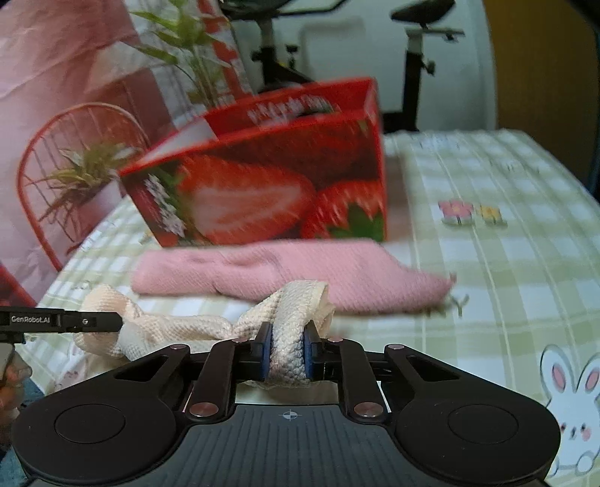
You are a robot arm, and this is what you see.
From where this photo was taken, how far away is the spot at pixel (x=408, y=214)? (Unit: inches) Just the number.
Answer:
11.1
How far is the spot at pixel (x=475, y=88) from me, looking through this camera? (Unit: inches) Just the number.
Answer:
31.8
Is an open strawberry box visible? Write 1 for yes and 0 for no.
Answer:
1
